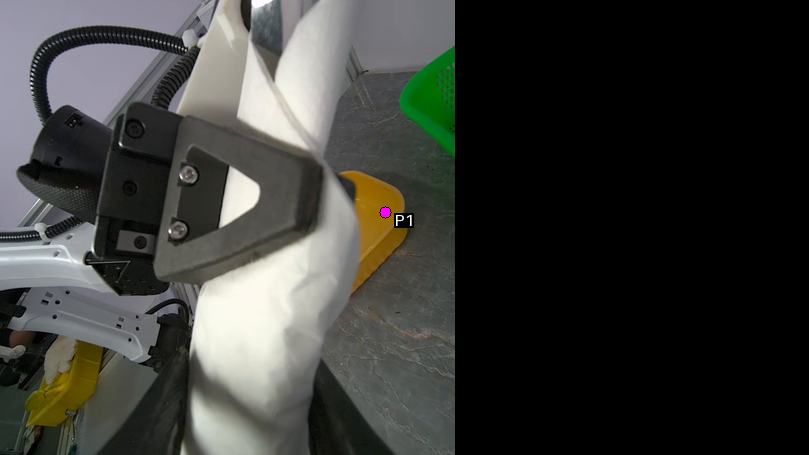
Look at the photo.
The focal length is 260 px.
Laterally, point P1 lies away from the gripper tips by twenty-four centimetres right.
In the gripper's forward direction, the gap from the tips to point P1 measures thirty-three centimetres.
